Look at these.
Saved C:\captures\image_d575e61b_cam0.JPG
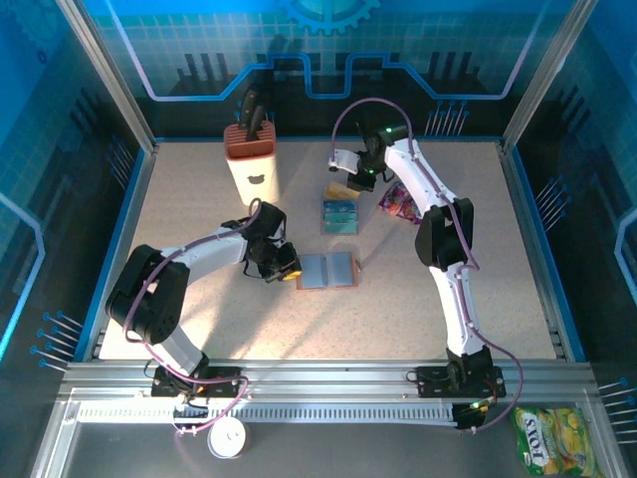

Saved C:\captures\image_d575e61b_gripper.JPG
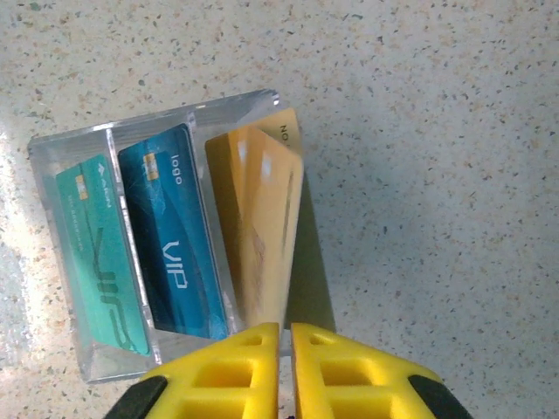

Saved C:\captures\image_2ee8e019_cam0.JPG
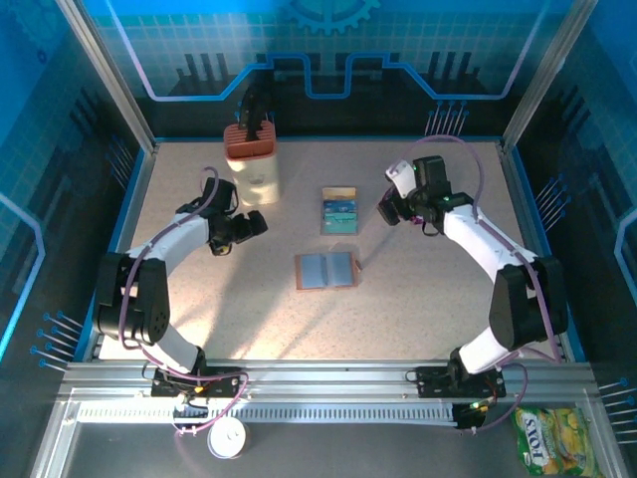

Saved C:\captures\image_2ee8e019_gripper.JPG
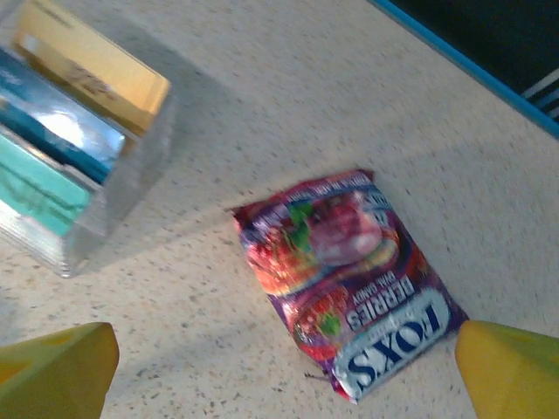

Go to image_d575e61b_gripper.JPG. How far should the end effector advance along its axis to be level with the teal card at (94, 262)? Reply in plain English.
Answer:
Around 62 mm forward.
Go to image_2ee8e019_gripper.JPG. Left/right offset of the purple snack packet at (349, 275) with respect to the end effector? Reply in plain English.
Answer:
Something like 41 mm to the right.
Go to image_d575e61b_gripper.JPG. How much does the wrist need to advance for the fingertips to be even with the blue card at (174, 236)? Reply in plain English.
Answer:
Looks like 56 mm.
